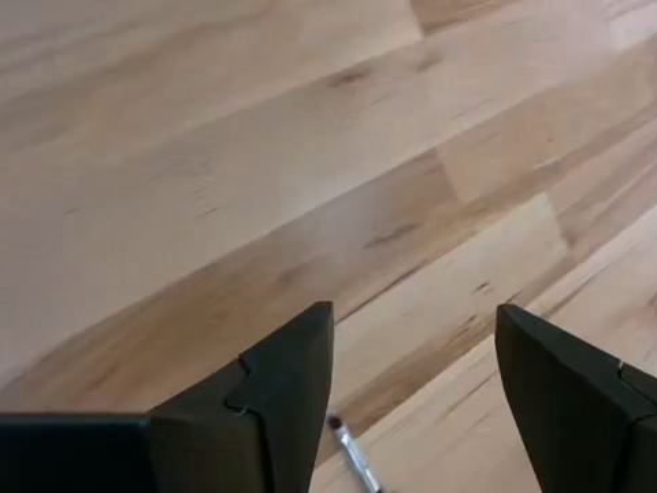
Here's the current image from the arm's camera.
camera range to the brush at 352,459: 17.7 cm
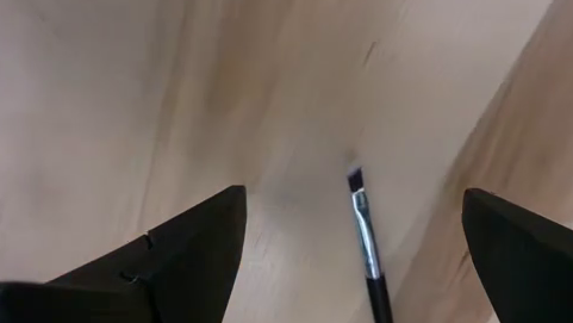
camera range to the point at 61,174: 11.7 cm
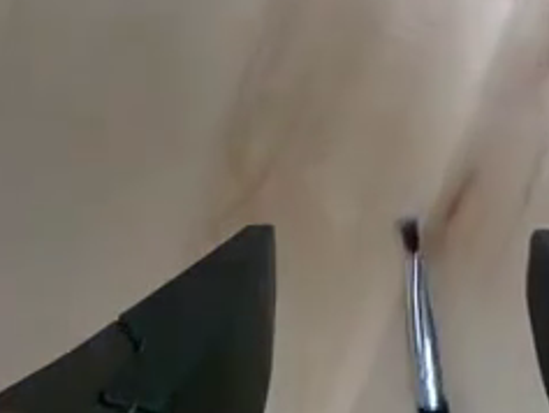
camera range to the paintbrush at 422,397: 15.2 cm
